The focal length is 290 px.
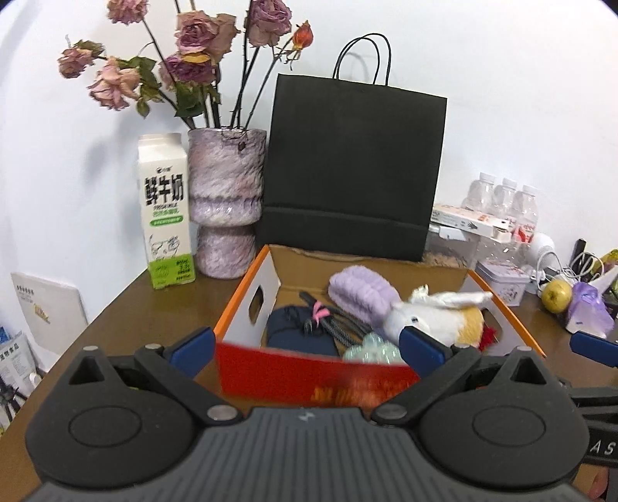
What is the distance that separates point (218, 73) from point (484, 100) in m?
0.492

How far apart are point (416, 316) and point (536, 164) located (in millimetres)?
522

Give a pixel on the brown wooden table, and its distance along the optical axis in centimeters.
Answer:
(128, 309), 35.0 centimeters

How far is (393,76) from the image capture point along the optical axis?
1.417 feet

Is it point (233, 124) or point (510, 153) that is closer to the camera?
point (233, 124)

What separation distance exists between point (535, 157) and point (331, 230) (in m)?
0.504

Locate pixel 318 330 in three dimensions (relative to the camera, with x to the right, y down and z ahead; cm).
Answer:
(1.2, 7.5, 29.4)

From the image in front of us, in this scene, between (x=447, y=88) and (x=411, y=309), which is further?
(x=447, y=88)

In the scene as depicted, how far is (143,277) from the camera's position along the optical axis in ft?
1.429

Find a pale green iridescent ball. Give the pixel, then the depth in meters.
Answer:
(371, 350), 0.250 meters

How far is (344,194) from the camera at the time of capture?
0.408 m

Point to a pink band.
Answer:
[319,312]

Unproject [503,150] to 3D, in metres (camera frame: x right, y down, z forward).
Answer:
(0.407, -0.223, 0.465)

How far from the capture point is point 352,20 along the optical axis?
389mm

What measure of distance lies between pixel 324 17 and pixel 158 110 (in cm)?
36.4

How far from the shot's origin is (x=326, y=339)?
284mm

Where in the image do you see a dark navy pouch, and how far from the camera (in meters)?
(294, 332), 0.294 meters

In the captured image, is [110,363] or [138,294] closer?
[110,363]

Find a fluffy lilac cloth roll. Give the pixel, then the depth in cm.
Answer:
(359, 294), 37.0 cm

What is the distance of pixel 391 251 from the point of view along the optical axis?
1.417 feet

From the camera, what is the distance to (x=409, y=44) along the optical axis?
0.402 metres

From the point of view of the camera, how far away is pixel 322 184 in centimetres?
40.4
